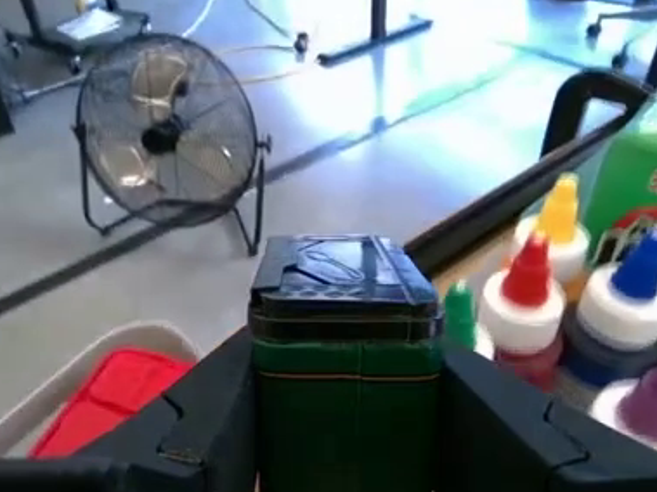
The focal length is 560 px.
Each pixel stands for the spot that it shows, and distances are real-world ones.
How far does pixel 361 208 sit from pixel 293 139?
1.659 feet

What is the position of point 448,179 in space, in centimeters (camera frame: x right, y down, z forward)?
(39.4, -22.2, 190.9)

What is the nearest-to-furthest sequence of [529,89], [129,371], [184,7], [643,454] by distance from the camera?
[643,454], [129,371], [529,89], [184,7]

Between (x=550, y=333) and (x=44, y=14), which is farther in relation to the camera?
(x=44, y=14)

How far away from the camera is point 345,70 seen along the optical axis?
2624mm

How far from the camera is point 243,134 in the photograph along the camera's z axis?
1.50 m

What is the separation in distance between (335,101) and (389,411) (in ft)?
7.79

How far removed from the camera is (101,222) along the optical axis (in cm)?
175.5

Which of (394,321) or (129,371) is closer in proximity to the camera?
(394,321)

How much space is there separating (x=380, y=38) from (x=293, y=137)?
101.4cm

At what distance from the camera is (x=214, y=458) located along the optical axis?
62 mm

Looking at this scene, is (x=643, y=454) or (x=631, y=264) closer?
(x=643, y=454)

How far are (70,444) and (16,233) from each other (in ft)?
6.04

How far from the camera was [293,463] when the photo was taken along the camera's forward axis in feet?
0.28

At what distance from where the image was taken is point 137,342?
0.21 m

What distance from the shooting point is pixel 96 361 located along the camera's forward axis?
0.661ft

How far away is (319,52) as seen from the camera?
2.73 metres

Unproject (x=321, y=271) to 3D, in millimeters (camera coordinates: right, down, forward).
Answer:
(-1, 4, 98)

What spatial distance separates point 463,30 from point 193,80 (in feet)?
6.23

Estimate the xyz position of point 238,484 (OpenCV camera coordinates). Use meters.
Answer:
(-0.013, 0.033, 0.077)

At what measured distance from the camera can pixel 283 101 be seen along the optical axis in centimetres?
239.1

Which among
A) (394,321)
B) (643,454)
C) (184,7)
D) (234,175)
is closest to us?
(643,454)

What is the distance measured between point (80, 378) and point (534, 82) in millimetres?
2545
